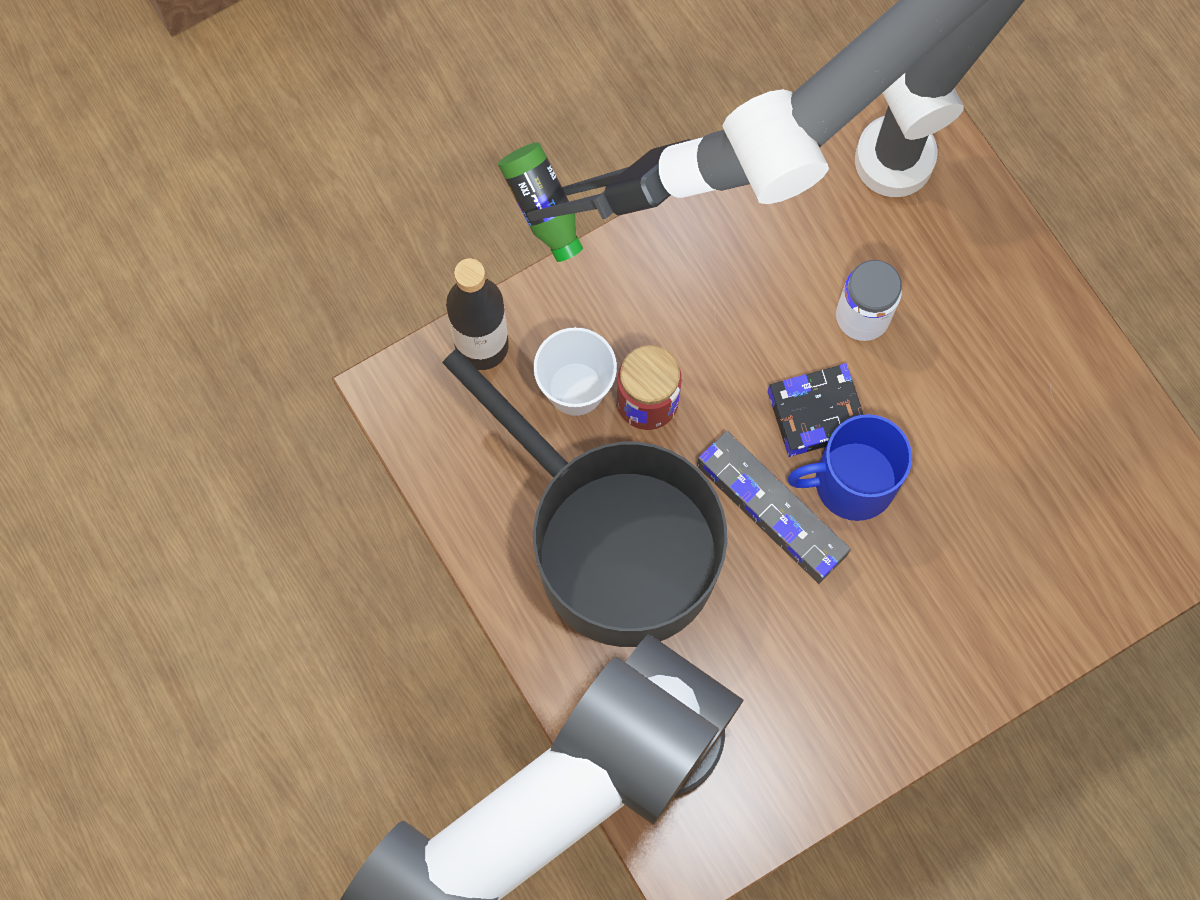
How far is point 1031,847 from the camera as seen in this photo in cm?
286.0

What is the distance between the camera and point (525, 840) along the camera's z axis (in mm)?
1735

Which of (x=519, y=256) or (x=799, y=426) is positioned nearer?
(x=799, y=426)

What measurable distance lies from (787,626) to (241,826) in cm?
106.7

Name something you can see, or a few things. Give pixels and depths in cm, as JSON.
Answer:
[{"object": "box", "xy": [773, 507], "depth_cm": 214.7}, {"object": "jar", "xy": [869, 300], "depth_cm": 213.5}]

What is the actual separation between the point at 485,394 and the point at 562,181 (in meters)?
1.11

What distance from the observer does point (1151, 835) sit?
2865 mm

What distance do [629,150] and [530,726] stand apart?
913 millimetres

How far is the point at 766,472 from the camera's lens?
2.16 m

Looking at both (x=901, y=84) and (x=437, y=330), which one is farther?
(x=437, y=330)

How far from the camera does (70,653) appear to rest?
9.607ft

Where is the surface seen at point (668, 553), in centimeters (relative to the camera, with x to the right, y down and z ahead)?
(7.4, 11.2, 216.7)

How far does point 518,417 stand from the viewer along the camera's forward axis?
6.823ft

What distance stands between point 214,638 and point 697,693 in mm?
1234

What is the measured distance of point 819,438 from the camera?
7.141ft

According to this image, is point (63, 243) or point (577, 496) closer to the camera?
point (577, 496)

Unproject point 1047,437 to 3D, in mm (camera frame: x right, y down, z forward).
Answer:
(493, -14, 2207)

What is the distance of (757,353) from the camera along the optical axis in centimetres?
223.1
